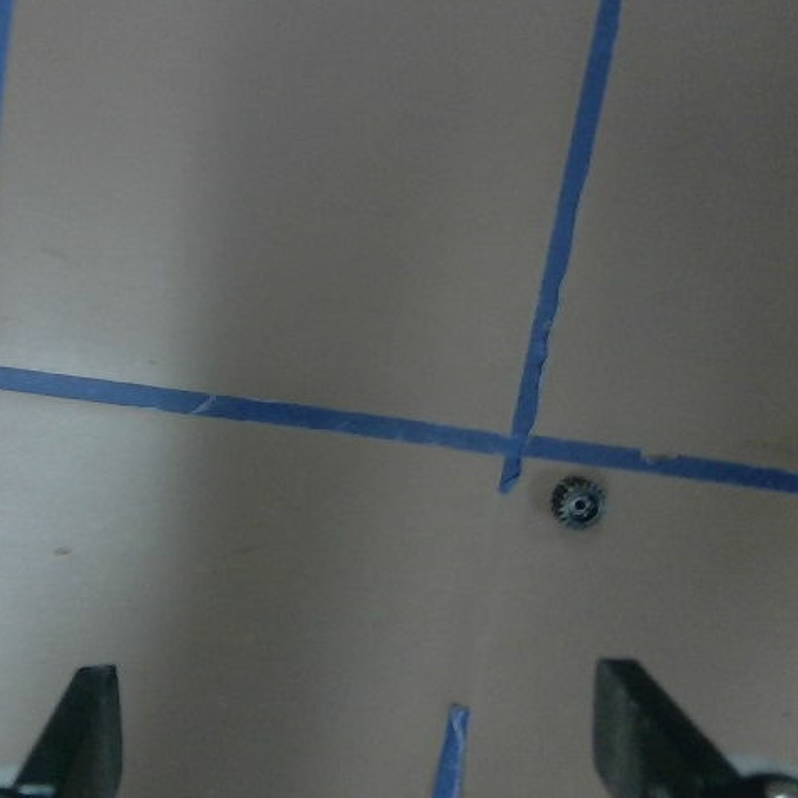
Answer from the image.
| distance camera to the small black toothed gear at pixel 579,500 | 340 mm |
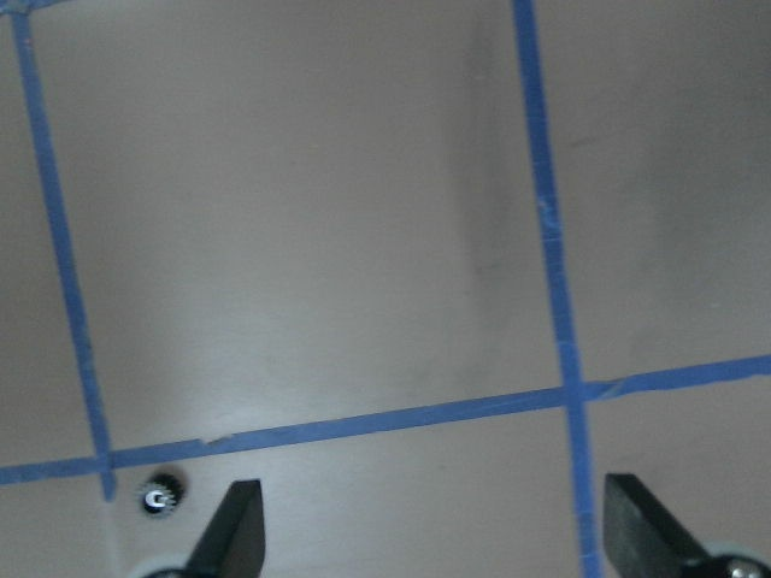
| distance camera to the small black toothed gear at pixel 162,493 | 298 mm |
